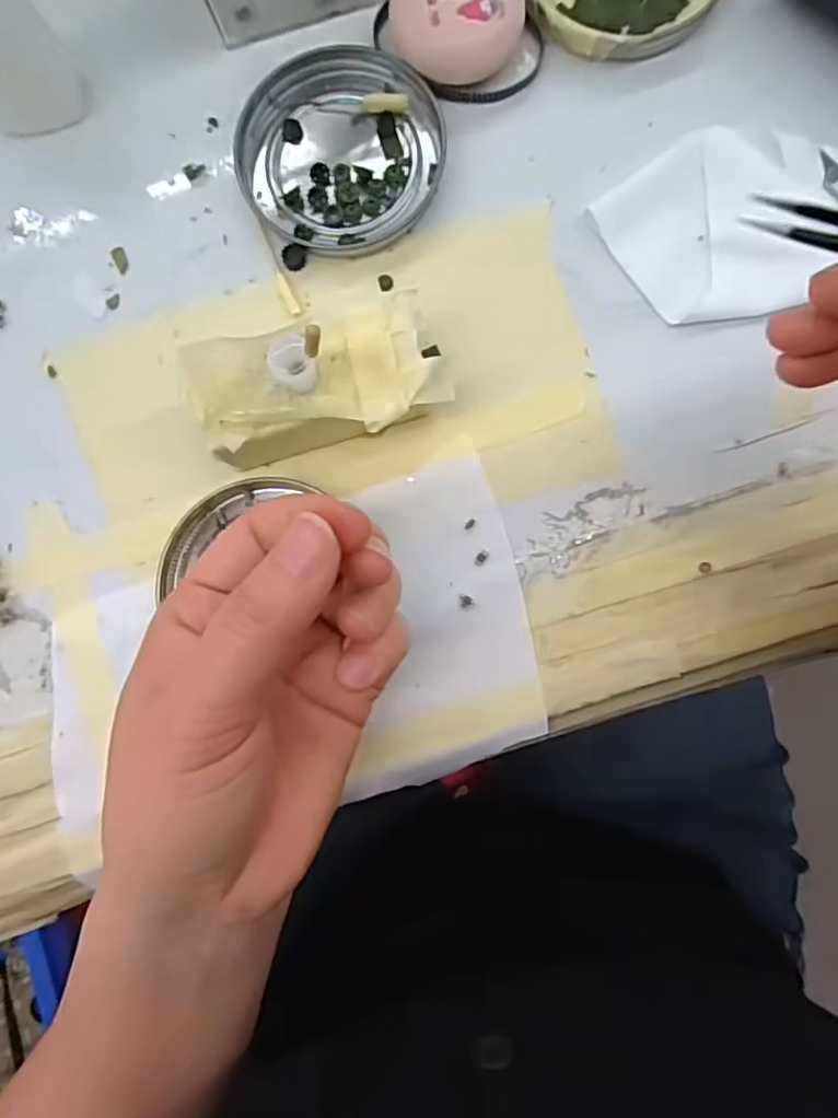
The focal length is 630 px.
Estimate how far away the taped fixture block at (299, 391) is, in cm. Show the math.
Edges: (195, 415), (439, 349)
Actual size ≈ 8.9 cm
Apparent size = √((439 - 195)² + (415 - 349)²) = 253 px
Depth = focal length × actual size / apparent size = 630 × 8.9 / 253 = 22.2 cm
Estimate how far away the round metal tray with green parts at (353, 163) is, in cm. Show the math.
Edges: (233, 150), (446, 150)
Actual size ≈ 8.3 cm
Apparent size = 446 - 233 = 213 px
Depth = focal length × actual size / apparent size = 630 × 8.3 / 213 = 24.5 cm
